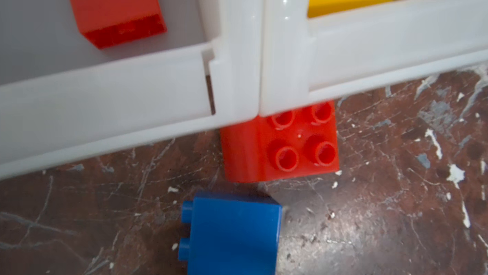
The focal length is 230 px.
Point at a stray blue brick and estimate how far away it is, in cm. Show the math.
Position in the image: (229, 248)
Endpoints: (190, 233), (278, 240)
Span in the image = √((278 - 190)² + (240 - 233)²) = 88 px
True span ≈ 3.8 cm
Distance = focal length · true span / span in the image = 230 · 3.8 / 88 = 9.9 cm
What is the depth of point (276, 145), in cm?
9.5
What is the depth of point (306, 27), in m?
0.06
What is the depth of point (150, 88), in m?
0.07
